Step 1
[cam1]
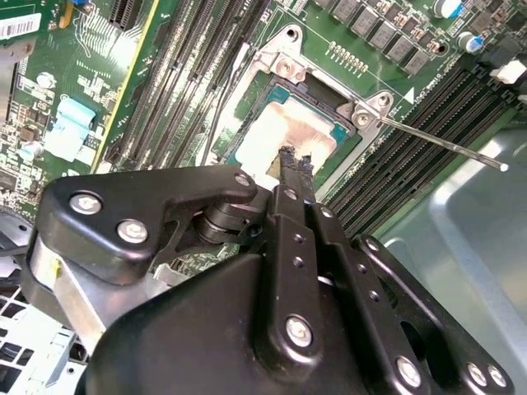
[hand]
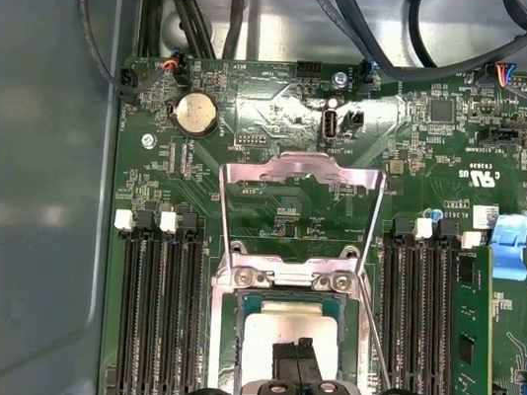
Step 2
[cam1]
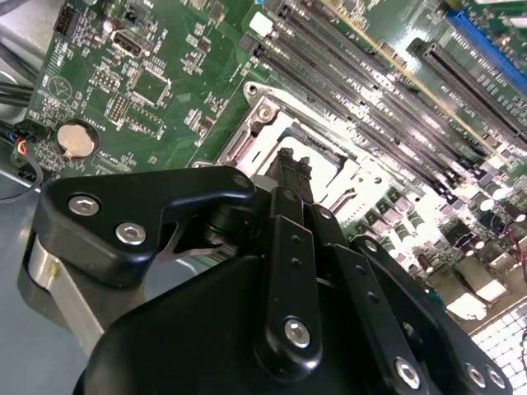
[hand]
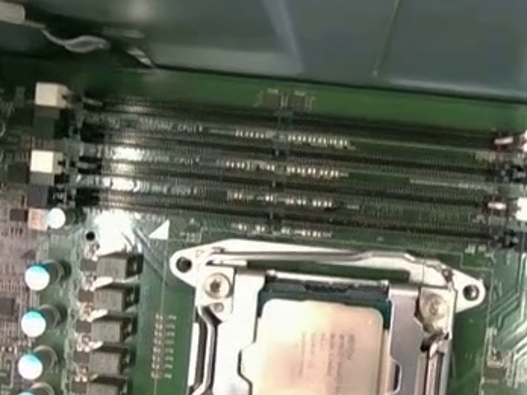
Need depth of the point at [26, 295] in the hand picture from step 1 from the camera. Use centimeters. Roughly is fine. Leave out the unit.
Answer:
13
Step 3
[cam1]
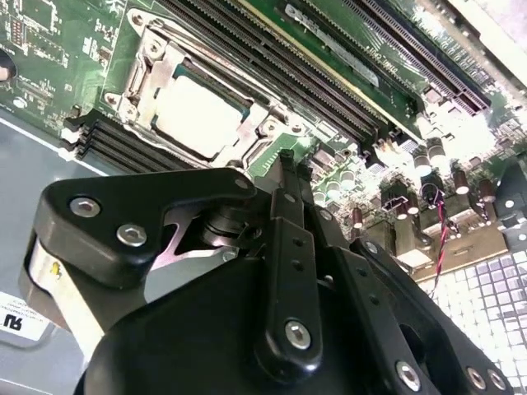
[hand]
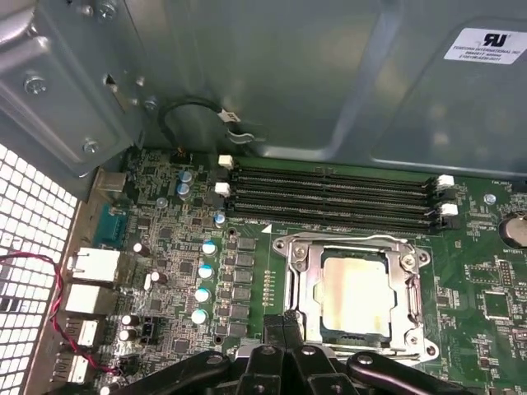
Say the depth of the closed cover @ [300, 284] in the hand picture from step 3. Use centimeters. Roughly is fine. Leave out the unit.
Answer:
20
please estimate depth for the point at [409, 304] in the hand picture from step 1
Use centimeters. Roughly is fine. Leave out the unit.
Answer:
18
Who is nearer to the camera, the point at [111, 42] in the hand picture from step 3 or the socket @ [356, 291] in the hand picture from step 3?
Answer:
point at [111, 42] in the hand picture from step 3
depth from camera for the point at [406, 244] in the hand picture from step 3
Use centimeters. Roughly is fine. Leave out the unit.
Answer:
21
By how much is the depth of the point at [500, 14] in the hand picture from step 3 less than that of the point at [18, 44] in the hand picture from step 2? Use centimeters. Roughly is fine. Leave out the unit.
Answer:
7
